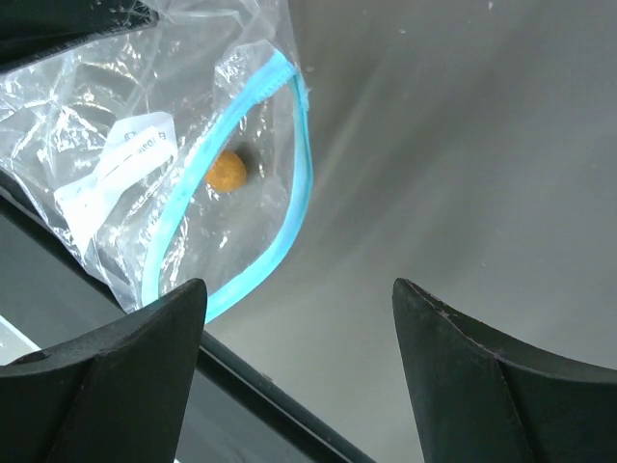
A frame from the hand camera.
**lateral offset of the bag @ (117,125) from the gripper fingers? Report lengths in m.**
left 0.118 meters

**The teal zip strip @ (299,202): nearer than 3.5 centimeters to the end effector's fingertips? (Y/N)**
N

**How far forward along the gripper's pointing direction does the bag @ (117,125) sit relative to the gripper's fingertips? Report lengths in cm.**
roughly 12.7 centimeters

